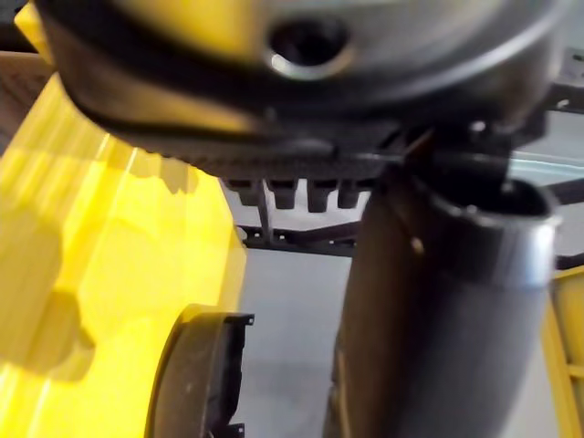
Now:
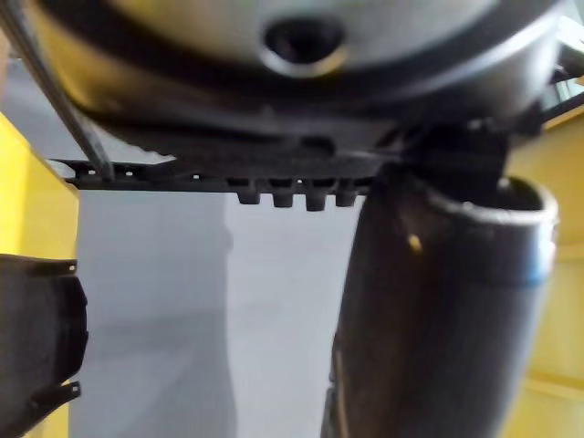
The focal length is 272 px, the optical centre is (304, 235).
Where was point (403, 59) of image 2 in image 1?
moved
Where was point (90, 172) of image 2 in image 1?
[256, 235]
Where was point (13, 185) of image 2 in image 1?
[224, 251]
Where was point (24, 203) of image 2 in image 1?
[226, 263]
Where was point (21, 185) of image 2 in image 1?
[227, 251]
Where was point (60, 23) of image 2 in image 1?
on the gripper
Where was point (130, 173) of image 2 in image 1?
[282, 237]
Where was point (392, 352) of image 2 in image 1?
on the gripper
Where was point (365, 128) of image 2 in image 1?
on the gripper
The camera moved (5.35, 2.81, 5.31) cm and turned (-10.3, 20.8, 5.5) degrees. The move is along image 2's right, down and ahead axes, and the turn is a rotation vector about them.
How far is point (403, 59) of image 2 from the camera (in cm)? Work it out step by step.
Match in image 1: it moved, so can't triangulate
Depth by eye: about 4.3 cm
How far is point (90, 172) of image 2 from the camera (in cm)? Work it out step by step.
Match in image 1: (256, 235)
Lens distortion: small
Without the rotation = (256, 235) rotated by (10.3, -20.8, -5.5) degrees = (138, 192)
Parallax in x = 138 - 90 = 48 px
Pixels from centre = 138 - 304 = -166 px
Depth = (focal length * move right - pixels from centre * move ahead) / parallax = (272 * 5.35 - (-166) * 5.31) / 48 = (1455.2 - (-881.46)) / 48 = 2336.66 / 48 = 48.7 cm
